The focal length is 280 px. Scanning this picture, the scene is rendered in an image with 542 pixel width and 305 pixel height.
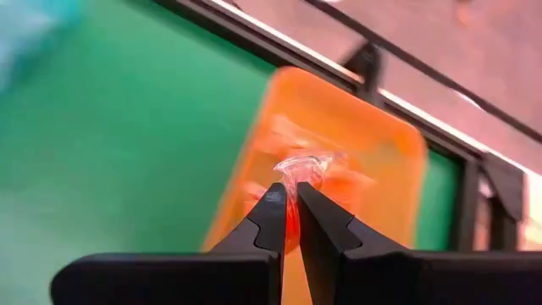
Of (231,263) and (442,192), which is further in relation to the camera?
(442,192)

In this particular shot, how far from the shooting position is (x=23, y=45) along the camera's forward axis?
0.650 ft

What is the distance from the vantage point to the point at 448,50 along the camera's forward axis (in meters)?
1.666

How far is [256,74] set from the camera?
0.867 ft

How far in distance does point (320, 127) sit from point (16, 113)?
0.772 feet

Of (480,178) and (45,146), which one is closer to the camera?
(45,146)

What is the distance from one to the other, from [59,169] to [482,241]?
38.5 centimetres

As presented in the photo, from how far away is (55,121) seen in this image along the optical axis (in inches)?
8.10

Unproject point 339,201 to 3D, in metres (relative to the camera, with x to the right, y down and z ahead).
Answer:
(0.059, 0.042, 0.237)

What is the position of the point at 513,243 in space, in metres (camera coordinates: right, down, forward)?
(0.249, 0.094, 0.280)

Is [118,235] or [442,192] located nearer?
[118,235]

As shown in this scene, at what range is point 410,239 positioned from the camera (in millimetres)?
190

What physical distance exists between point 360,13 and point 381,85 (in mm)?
1513

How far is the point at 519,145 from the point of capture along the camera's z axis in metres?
1.600

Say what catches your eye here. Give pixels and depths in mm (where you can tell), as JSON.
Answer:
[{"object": "orange bin", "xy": [384, 161], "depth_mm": 243}, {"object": "small clear-and-red candy", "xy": [301, 170]}]

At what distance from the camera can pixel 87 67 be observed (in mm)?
223

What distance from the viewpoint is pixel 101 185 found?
0.666 ft

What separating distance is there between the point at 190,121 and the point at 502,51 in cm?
234.5
